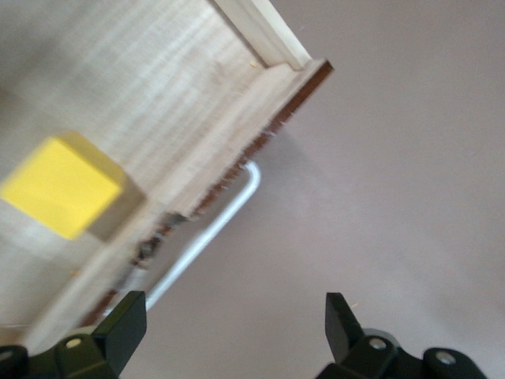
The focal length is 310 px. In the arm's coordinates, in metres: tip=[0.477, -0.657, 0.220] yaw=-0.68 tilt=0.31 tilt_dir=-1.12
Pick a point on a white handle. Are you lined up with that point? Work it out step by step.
White handle: pixel (212, 225)
Spot straight below the gripper: (194, 205)
Error right in the image ≈ 0.003 m
Error up in the image ≈ 0.015 m, after correcting for the viewing angle (in raw pixels, the point is below the landing spot)
Image right, in the arm's axes = (cos(yaw), sin(yaw)) = (cos(-0.68), sin(-0.68)) = (0.778, -0.629)
Image up, in the arm's axes = (-sin(yaw), cos(yaw)) = (0.629, 0.778)
Move = error right × image right + error up × image up = 0.003 × (0.778, -0.629) + 0.015 × (0.629, 0.778) = (0.012, 0.010) m
Goal = tip + move = (0.477, -0.657) + (0.012, 0.010) = (0.489, -0.647) m
Length of the move = √(0.012² + 0.010²) = 0.016 m
Lined up (within 0.02 m)? 0.016 < 0.02, so yes
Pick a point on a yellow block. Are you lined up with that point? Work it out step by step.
Yellow block: pixel (59, 193)
Spot straight below the gripper: (194, 205)
Error right in the image ≈ -0.093 m
Error up in the image ≈ 0.058 m
Image right, in the arm's axes = (cos(yaw), sin(yaw)) = (cos(-0.68), sin(-0.68)) = (0.778, -0.629)
Image up, in the arm's axes = (-sin(yaw), cos(yaw)) = (0.629, 0.778)
Move = error right × image right + error up × image up = -0.093 × (0.778, -0.629) + 0.058 × (0.629, 0.778) = (-0.036, 0.104) m
Goal = tip + move = (0.477, -0.657) + (-0.036, 0.104) = (0.441, -0.553) m
Length of the move = √((-0.036)² + 0.104²) = 0.110 m
Lined up (within 0.02 m)? 0.110 ≥ 0.02, so no
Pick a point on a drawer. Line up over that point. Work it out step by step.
Drawer: pixel (158, 79)
Spot straight below the gripper: (194, 205)
Error right in the image ≈ -0.031 m
Error up in the image ≈ 0.132 m
Image right, in the arm's axes = (cos(yaw), sin(yaw)) = (cos(-0.68), sin(-0.68)) = (0.778, -0.629)
Image up, in the arm's axes = (-sin(yaw), cos(yaw)) = (0.629, 0.778)
Move = error right × image right + error up × image up = -0.031 × (0.778, -0.629) + 0.132 × (0.629, 0.778) = (0.059, 0.122) m
Goal = tip + move = (0.477, -0.657) + (0.059, 0.122) = (0.536, -0.535) m
Length of the move = √(0.059² + 0.122²) = 0.136 m
Lined up to begin with (within 0.02 m)? 0.136 ≥ 0.02, so no
